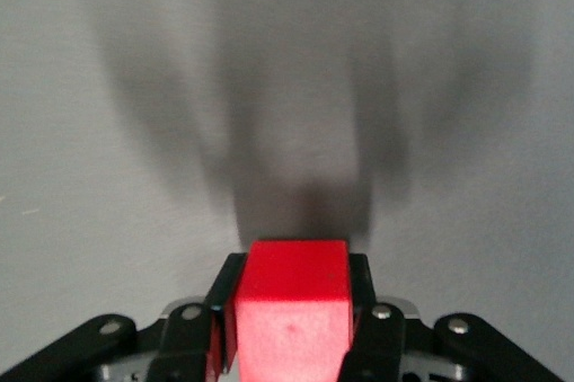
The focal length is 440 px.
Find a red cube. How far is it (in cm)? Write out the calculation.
Location: (292, 303)
Opposite edges: (236, 317), (352, 317)
Apparent size = 352 - 236 = 116 px
Actual size ≈ 3.2 cm
Depth = focal length · actual size / apparent size = 440 · 3.2 / 116 = 12.1 cm
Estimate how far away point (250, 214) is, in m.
0.161
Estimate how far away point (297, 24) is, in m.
0.140
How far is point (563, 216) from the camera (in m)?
0.168
